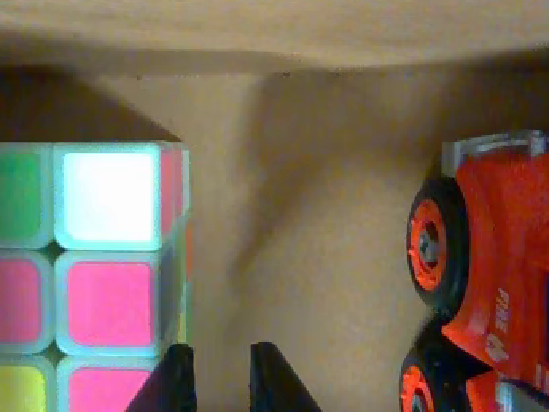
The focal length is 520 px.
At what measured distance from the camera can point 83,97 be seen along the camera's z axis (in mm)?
142

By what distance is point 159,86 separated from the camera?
0.14 metres

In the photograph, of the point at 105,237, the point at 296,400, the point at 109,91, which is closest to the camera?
the point at 296,400

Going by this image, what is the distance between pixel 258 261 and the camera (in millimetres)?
150

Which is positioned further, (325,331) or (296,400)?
(325,331)

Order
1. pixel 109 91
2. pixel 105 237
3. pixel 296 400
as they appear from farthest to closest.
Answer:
1. pixel 109 91
2. pixel 105 237
3. pixel 296 400

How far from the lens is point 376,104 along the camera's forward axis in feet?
0.48

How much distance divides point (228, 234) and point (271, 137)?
0.099 ft

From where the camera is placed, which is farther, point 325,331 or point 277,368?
point 325,331

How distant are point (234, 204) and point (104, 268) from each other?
0.05m

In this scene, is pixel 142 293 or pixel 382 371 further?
pixel 382 371

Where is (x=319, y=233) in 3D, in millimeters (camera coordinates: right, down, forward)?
(12, 8, 150)

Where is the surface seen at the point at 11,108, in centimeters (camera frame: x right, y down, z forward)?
(-7.6, -2.8, 14.2)

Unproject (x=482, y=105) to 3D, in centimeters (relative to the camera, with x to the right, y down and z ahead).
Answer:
(5.8, -2.8, 14.8)

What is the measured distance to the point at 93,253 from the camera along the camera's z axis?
0.10 meters

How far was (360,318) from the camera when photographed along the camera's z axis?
15.3 centimetres

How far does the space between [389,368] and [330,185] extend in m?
0.06

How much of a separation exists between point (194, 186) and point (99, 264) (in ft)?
0.16

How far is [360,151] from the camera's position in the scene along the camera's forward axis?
148 mm

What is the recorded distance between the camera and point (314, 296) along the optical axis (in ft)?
0.50

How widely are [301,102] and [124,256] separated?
0.07m

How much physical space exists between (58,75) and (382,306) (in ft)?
0.37

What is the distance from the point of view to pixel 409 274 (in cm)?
15.2
